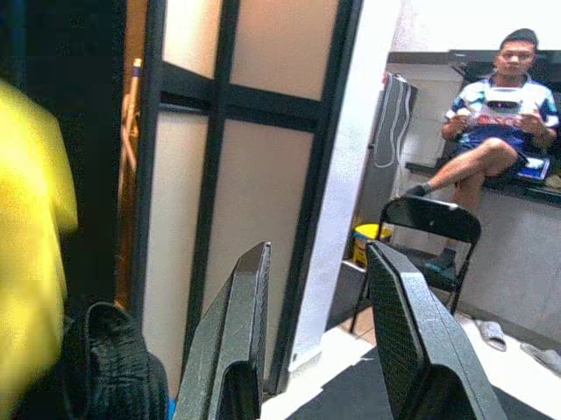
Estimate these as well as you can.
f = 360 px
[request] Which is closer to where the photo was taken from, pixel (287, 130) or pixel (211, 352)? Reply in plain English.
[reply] Weighing pixel (287, 130) against pixel (211, 352) for camera distance, the nearer is pixel (211, 352).
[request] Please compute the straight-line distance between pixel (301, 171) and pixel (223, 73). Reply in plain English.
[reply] In the real scene, pixel (301, 171) and pixel (223, 73) are separated by 13.3 inches, point to point.
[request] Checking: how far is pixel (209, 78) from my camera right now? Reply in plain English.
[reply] The scene depth at pixel (209, 78) is 32.9 inches.
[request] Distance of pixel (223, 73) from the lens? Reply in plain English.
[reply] Pixel (223, 73) is at a depth of 33.5 inches.
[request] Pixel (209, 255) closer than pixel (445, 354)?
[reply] No.
